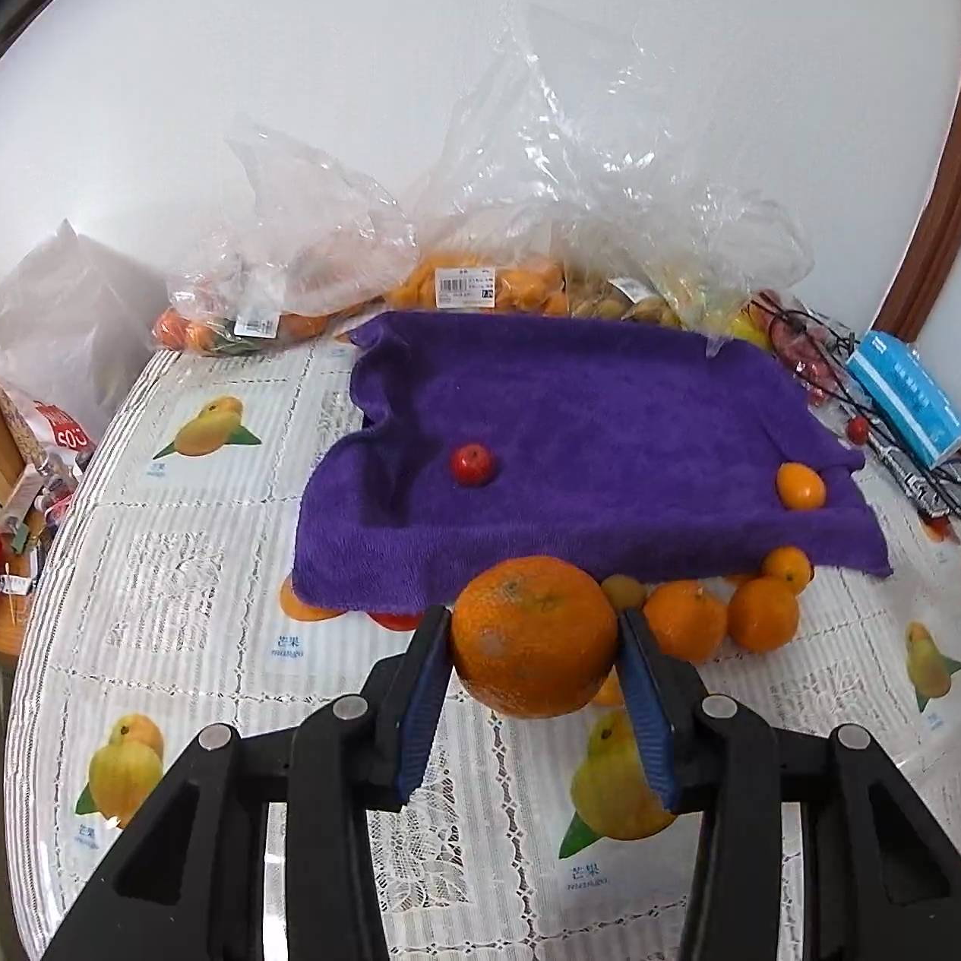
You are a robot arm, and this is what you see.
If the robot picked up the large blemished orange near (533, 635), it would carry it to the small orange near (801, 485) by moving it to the right in the frame.
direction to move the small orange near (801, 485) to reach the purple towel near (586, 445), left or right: left
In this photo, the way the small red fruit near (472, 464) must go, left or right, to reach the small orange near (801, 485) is right.
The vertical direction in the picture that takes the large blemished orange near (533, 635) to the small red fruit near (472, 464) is up.
